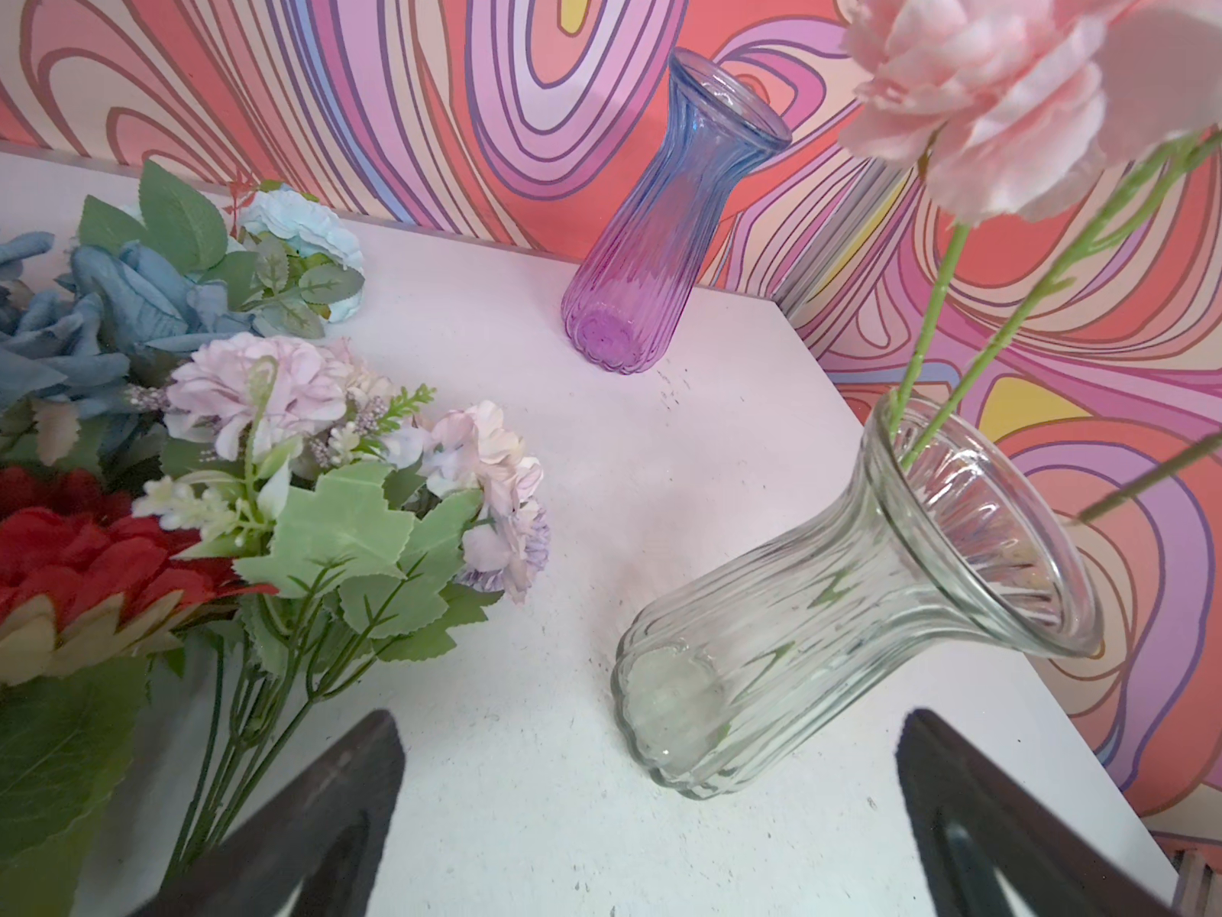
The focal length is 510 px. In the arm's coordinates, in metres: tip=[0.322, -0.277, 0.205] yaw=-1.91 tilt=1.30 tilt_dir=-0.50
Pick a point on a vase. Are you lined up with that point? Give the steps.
Vase: pixel (937, 555)
Where the gripper would land if lowered straight down: (418, 892)
Gap right in the image ≈ 0.085 m
Gap up in the image ≈ 0.053 m
Image right, in the arm's axes = (cos(yaw), sin(yaw)) = (cos(-1.91), sin(-1.91)) = (-0.333, -0.943)
Image up, in the arm's axes = (-sin(yaw), cos(yaw)) = (0.943, -0.333)
Move = gap right * image right + gap up * image up = 0.085 * (-0.333, -0.943) + 0.053 * (0.943, -0.333) = (0.022, -0.098) m
Target = tip + move = (0.322, -0.277) + (0.022, -0.098) = (0.344, -0.375) m
Length of the move = sqrt(0.022^2 + (-0.098)^2) = 0.100 m
Lined up (within 0.02 m)? 0.100 >= 0.02, so no
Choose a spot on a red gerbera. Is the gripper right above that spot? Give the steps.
Red gerbera: pixel (51, 584)
Where the gripper would land if lowered straight down: (418, 892)
Gap right in the image ≈ -0.118 m
Gap up in the image ≈ 0.034 m
Image right, in the arm's axes = (cos(yaw), sin(yaw)) = (cos(-1.91), sin(-1.91)) = (-0.333, -0.943)
Image up, in the arm's axes = (-sin(yaw), cos(yaw)) = (0.943, -0.333)
Move = gap right * image right + gap up * image up = -0.118 * (-0.333, -0.943) + 0.034 * (0.943, -0.333) = (0.071, 0.100) m
Target = tip + move = (0.322, -0.277) + (0.071, 0.100) = (0.393, -0.177) m
Length of the move = sqrt(0.071^2 + 0.100^2) = 0.123 m
Lined up (within 0.02 m)? 0.123 >= 0.02, so no
